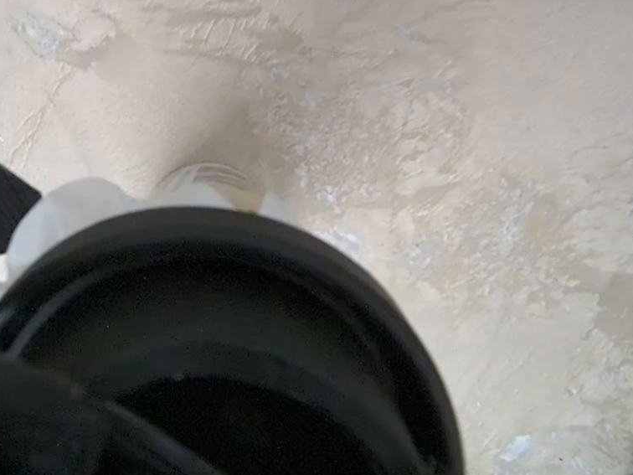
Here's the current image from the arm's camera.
Please give distance of the point at (358, 32) from the point at (64, 52). (Unit: mm)
131

how far is the point at (570, 450) from the point at (356, 42) in real life
(Unit: mm)
206

What's the distance to the point at (358, 32) from the camera position in mm?
251

